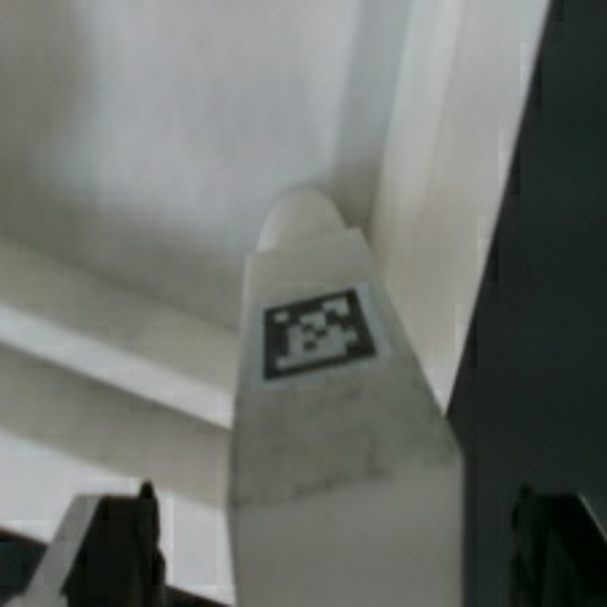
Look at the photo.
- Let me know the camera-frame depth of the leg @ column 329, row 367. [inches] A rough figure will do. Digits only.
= 3
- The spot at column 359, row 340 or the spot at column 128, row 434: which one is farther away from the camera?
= spot at column 128, row 434
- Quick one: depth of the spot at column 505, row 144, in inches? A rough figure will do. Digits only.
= 5
